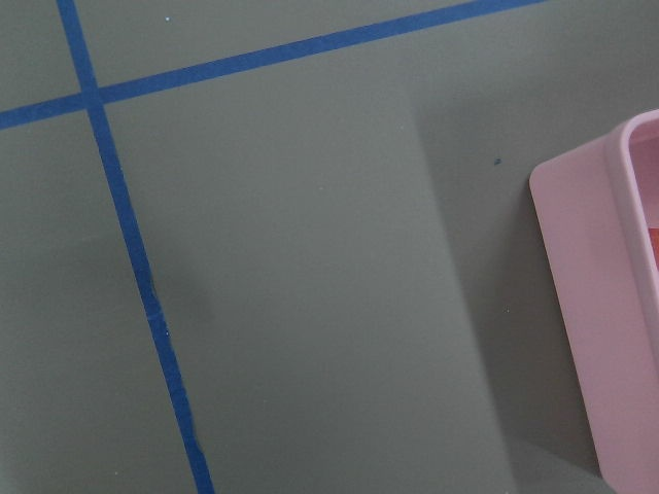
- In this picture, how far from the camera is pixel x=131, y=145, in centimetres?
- It's roughly 29.0 centimetres from the lens.
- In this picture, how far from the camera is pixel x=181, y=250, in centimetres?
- It's roughly 29.5 centimetres from the lens.
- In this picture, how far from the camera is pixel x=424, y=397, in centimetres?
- It's roughly 31.2 centimetres from the lens.
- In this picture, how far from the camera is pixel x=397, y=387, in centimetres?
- It's roughly 31.0 centimetres from the lens.
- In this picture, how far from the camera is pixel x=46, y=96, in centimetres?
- It's roughly 28.4 centimetres from the lens.
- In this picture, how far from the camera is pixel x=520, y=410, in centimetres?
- It's roughly 31.7 centimetres from the lens.
